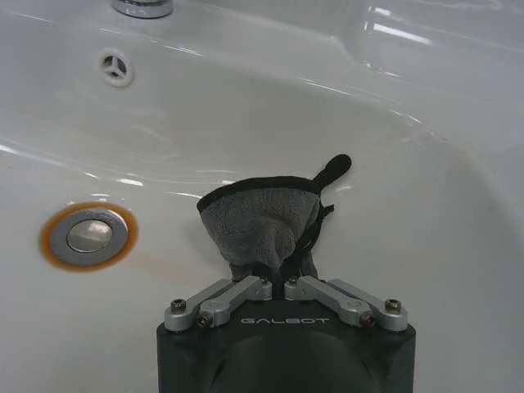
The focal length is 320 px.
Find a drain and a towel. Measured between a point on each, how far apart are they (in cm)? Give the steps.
Drain: pixel (88, 235), depth: about 25.8 cm
Towel: pixel (258, 220), depth: about 20.7 cm
Difference across the image: about 13.8 cm
Depth difference = 25.8 - 20.7 = 5.1 cm
Straight-line distance = sqrt(difference across the image^2 + depth difference^2) = sqrt(13.8^2 + 5.1^2) = 14.7 cm
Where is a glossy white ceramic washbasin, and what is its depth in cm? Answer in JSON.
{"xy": [393, 99], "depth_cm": 24.8}
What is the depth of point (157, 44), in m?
0.239
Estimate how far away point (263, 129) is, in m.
0.260
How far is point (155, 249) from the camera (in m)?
0.262
